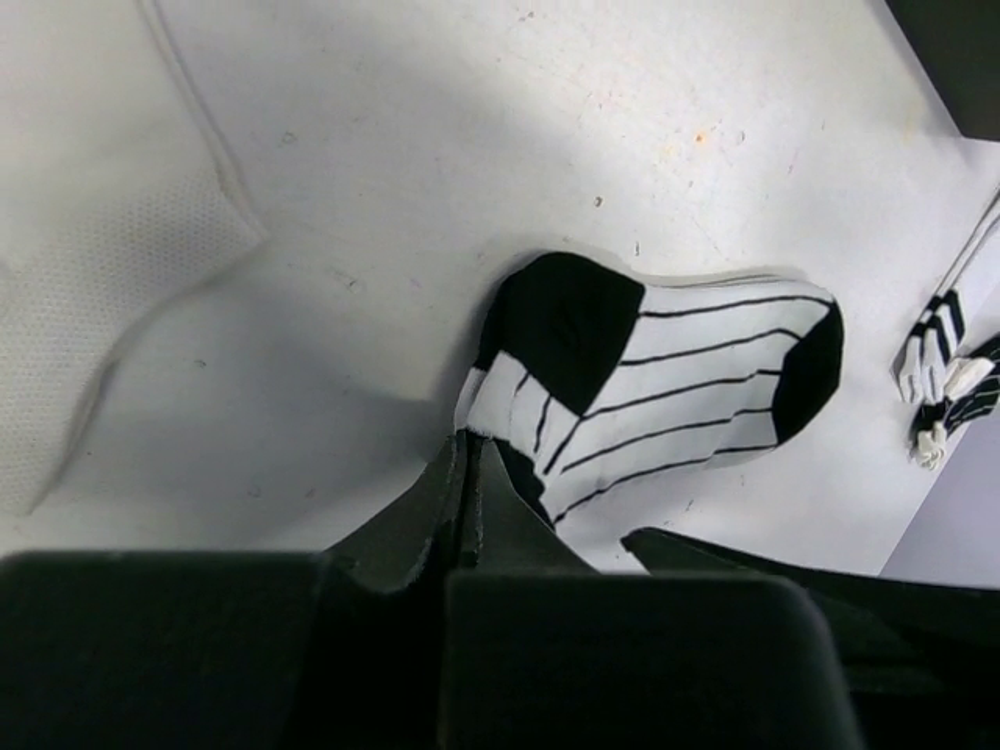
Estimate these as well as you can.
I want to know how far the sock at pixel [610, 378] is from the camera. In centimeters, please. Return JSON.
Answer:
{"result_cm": 20.0}
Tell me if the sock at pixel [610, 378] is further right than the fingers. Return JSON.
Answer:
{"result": true}
